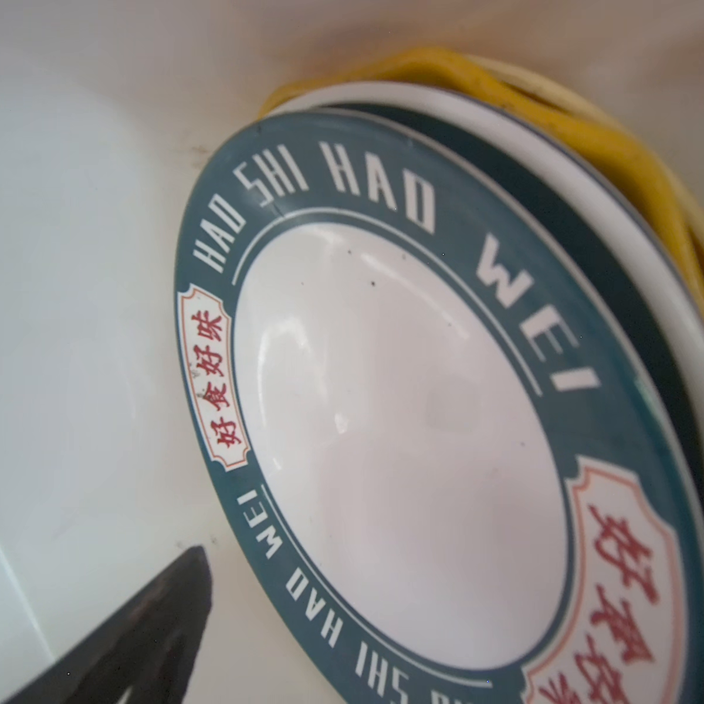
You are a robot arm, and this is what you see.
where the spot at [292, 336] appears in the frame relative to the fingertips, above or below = above
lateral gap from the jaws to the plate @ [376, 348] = 0.005 m left
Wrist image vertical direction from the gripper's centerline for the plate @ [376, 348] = up
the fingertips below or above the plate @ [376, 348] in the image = below
